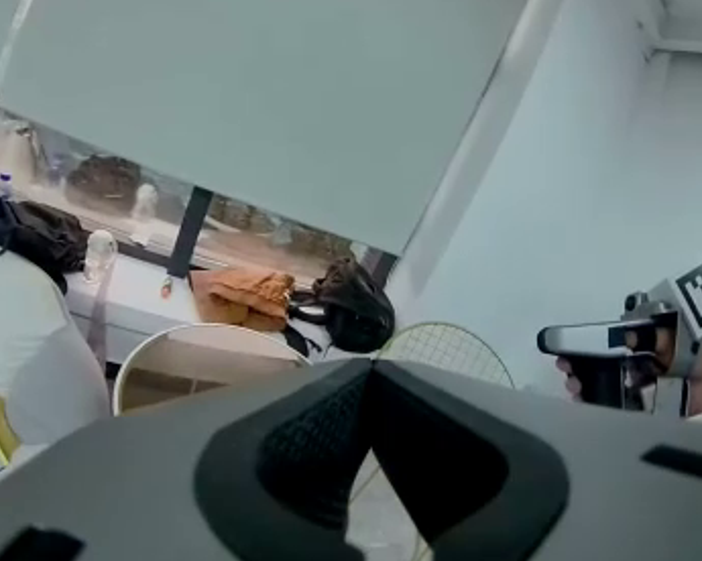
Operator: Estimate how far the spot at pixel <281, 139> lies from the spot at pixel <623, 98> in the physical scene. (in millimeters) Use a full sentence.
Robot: The Euclidean distance from the spot at pixel <623, 98> to the spot at pixel <281, 139> measures 1869 mm.
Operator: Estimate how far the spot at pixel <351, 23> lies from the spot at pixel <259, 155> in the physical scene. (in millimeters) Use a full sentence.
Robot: The Euclidean distance from the spot at pixel <259, 155> to the spot at pixel <351, 23> measures 577 mm.
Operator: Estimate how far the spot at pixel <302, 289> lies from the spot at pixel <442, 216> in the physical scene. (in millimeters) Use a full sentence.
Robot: The Euclidean distance from the spot at pixel <442, 216> to the spot at pixel <302, 289> measures 697 mm.
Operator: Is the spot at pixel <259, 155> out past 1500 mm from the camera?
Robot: No
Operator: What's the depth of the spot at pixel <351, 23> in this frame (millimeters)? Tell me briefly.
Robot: The depth of the spot at pixel <351, 23> is 833 mm.
